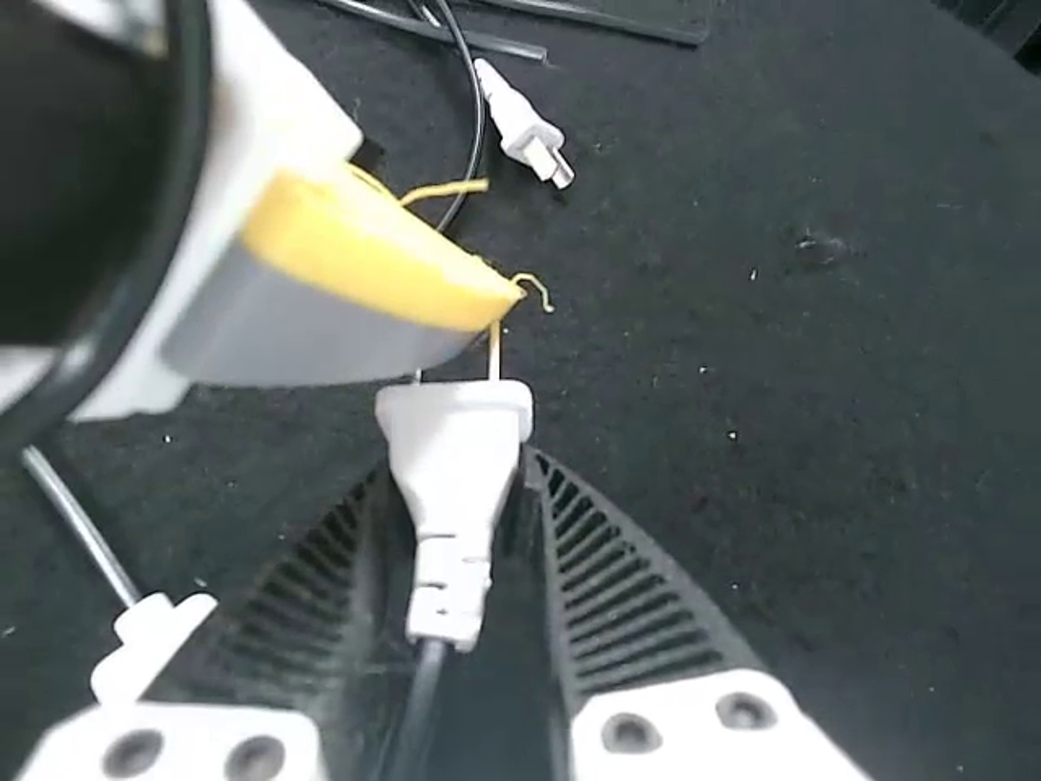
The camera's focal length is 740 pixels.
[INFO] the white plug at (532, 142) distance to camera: 23.9 centimetres
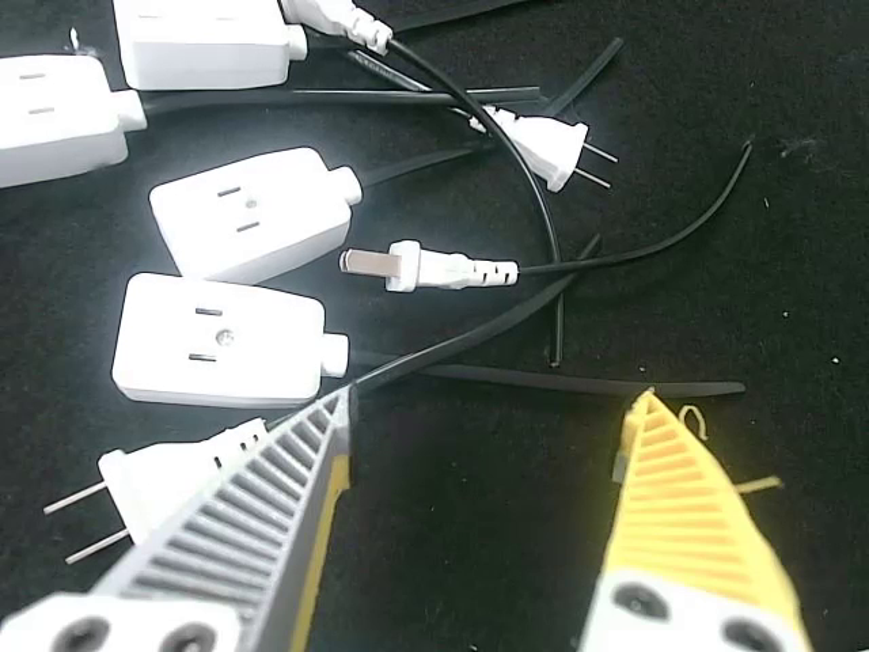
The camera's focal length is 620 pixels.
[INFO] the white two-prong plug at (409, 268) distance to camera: 17.1 centimetres
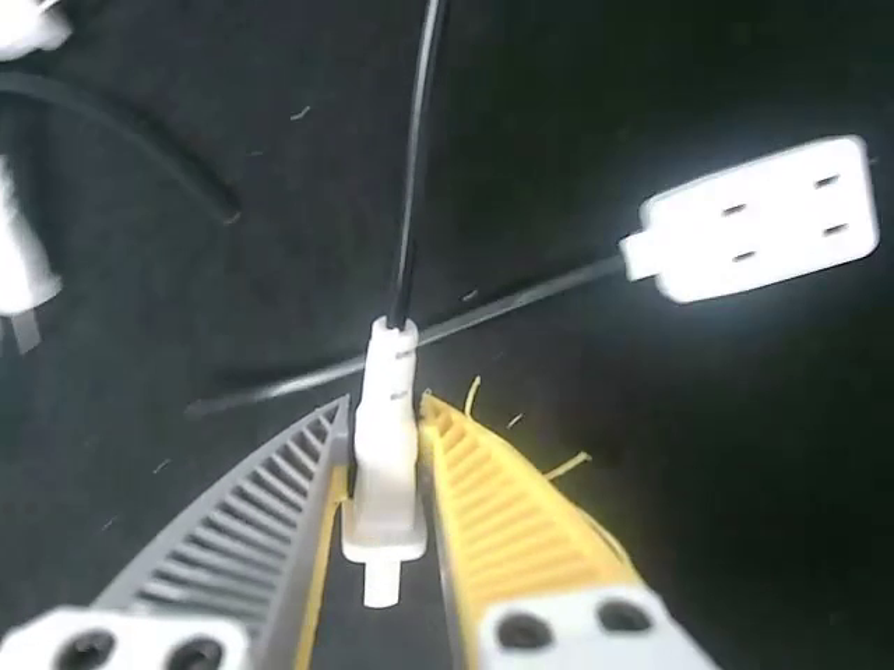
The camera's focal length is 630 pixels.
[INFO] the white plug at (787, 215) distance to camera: 16.1 centimetres
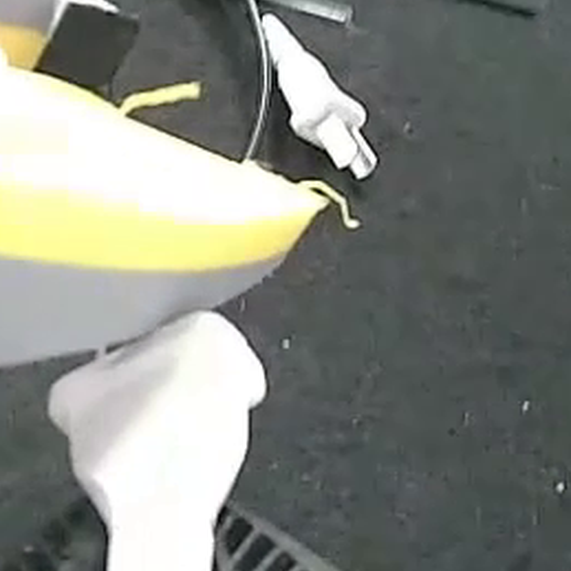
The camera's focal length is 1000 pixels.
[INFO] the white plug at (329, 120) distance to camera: 26.6 centimetres
